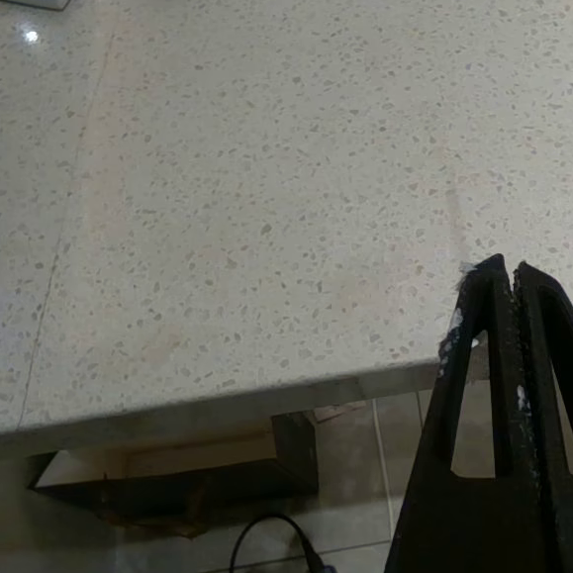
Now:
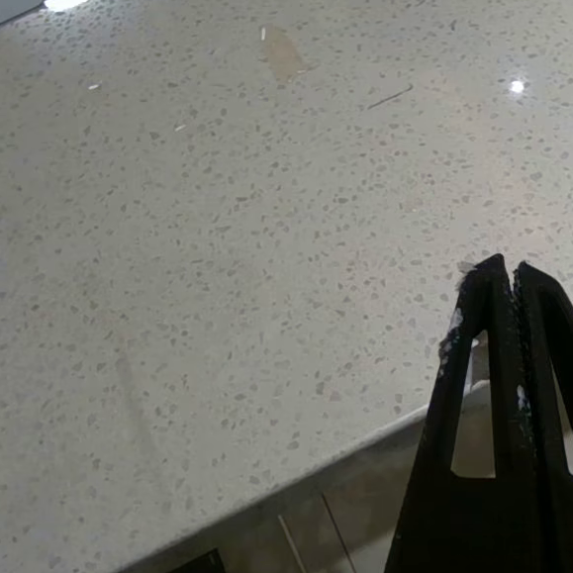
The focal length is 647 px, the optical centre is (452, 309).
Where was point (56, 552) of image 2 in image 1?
[377, 329]
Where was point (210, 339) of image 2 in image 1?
[532, 195]
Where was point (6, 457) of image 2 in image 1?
[344, 242]
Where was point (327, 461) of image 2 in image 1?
out of view
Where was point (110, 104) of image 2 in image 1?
out of view
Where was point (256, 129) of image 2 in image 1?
out of view
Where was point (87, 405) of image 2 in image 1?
[417, 219]
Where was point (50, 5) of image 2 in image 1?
out of view
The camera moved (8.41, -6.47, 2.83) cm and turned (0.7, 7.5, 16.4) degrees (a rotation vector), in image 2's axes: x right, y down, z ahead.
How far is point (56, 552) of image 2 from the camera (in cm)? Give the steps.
In image 1: (377, 329)
Lens distortion: small
With the camera's turn undone = (377, 329) rotated by (-0.7, -7.5, -16.4) degrees = (301, 370)
Parallax in x = 301 - 56 = 245 px
Pixels from centre = 301 - 452 = -151 px
Depth = (focal length · move right - pixels from centre · move ahead) / parallax = (647 · 8.41 - (-151) · 2.83) / 245 = (5441.27 - (-427.33)) / 245 = 5868.6 / 245 = 24.0 cm
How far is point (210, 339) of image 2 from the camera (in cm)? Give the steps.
In image 1: (532, 195)
Lens distortion: small
With the camera's turn undone = (532, 195) rotated by (-0.7, -7.5, -16.4) degrees = (414, 198)
Parallax in x = 414 - 210 = 204 px
Pixels from centre = 414 - 452 = -38 px
Depth = (focal length · move right - pixels from centre · move ahead) / parallax = (647 · 8.41 - (-38) · 2.83) / 204 = (5441.27 - (-107.54)) / 204 = 5548.81 / 204 = 27.2 cm
